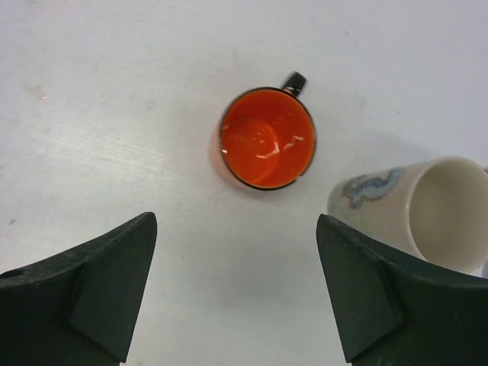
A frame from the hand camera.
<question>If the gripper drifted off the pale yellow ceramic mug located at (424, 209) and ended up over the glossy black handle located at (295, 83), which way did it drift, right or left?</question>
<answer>left</answer>
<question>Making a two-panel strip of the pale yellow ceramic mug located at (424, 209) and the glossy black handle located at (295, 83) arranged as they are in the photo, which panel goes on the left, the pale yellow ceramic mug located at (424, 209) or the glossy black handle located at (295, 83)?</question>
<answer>the glossy black handle</answer>
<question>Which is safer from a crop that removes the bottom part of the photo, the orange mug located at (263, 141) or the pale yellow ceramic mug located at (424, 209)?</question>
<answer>the orange mug</answer>
